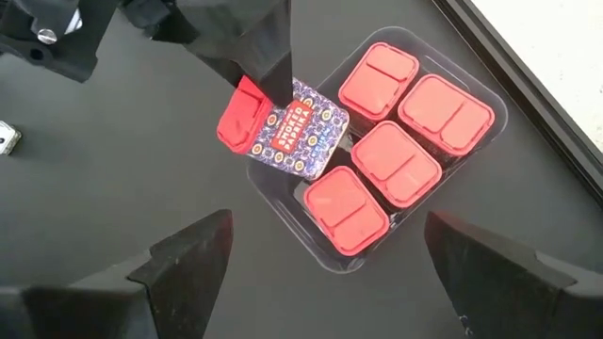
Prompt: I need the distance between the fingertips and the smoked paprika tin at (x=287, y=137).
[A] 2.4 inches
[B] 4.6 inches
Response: B

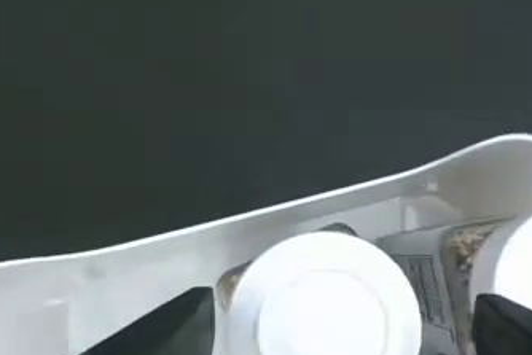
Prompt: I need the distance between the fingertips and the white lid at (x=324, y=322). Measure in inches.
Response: 0.3 inches.

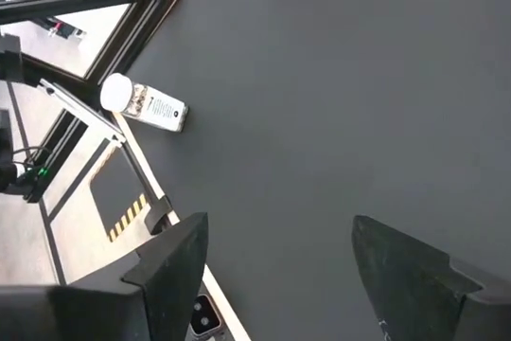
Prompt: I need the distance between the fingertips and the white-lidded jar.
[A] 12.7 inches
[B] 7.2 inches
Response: A

